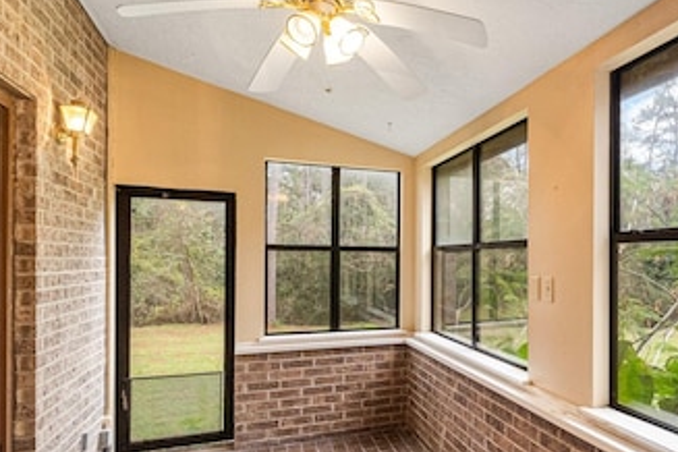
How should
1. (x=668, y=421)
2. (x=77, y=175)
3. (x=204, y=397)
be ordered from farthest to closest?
(x=204, y=397) → (x=77, y=175) → (x=668, y=421)

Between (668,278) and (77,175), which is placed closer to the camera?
(668,278)

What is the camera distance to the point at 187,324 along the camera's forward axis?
4165mm

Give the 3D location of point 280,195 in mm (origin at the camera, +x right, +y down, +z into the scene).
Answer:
(-403, -230, 4391)

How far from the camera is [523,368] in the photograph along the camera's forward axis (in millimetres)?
2706

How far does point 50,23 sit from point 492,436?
3.24 metres

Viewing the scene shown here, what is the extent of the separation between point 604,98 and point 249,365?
3.28 m

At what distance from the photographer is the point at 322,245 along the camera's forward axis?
442 cm

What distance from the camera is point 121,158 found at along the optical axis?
412cm

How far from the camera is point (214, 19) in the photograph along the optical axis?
3.09 meters

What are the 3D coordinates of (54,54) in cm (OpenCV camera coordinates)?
(-139, -87, 313)

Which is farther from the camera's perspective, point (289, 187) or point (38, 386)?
point (289, 187)

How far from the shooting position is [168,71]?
13.9ft

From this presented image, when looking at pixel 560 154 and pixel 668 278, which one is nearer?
pixel 668 278

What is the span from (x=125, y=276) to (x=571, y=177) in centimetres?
330

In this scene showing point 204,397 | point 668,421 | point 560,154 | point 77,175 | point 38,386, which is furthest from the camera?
point 204,397

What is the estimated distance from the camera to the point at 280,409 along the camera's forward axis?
4.10 meters

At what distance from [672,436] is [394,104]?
2.69 metres

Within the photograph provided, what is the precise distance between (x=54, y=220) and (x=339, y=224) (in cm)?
201

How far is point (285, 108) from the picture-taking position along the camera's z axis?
14.2 ft

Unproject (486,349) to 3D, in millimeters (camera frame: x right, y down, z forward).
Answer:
(1055, 878, 3251)

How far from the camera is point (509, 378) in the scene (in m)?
2.56

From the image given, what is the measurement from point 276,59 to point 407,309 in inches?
111
